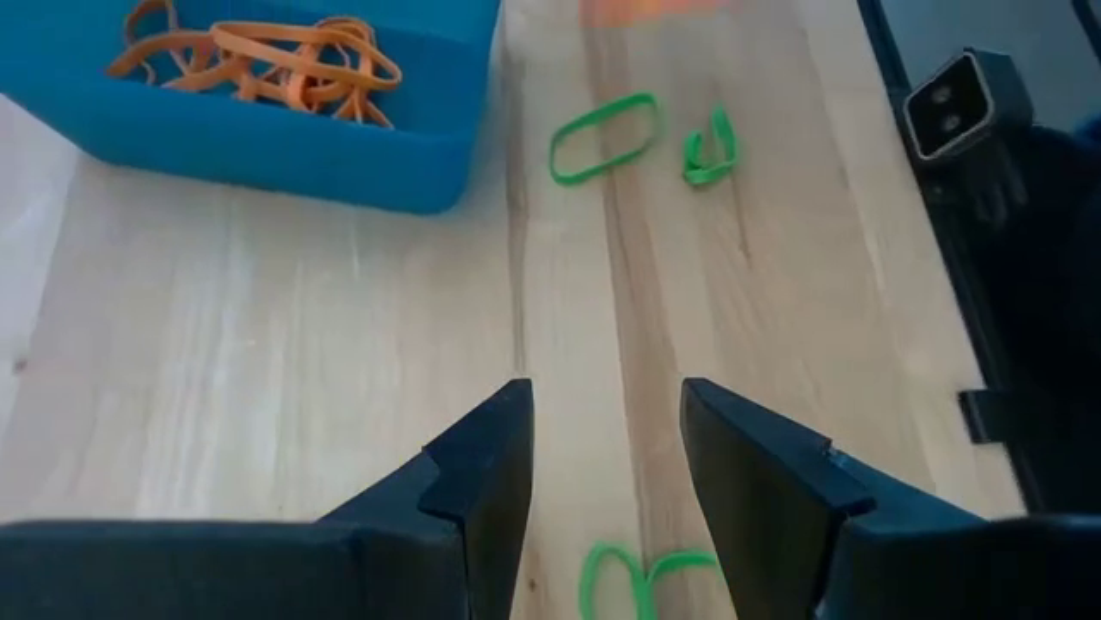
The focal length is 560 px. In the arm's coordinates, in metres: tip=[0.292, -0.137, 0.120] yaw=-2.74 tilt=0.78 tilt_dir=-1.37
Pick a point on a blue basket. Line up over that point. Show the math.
Blue basket: pixel (209, 136)
Spot straight below the gripper: (521, 485)
Offset right in the picture ≈ -0.128 m
Offset up in the picture ≈ 0.120 m
Picture right, in the arm's axes = (cos(yaw), sin(yaw)) = (cos(-2.74), sin(-2.74)) = (-0.920, -0.391)
Picture up, in the arm's axes = (-sin(yaw), cos(yaw)) = (0.391, -0.920)
Move = offset right × picture right + offset up × picture up = -0.128 × (-0.920, -0.391) + 0.120 × (0.391, -0.920) = (0.165, -0.060) m
New position = tip + move = (0.292, -0.137) + (0.165, -0.060) = (0.457, -0.197) m
Distance to move = √(0.165² + (-0.060)²) = 0.176 m
Already lined up (within 0.02 m)? 0.176 ≥ 0.02, so no
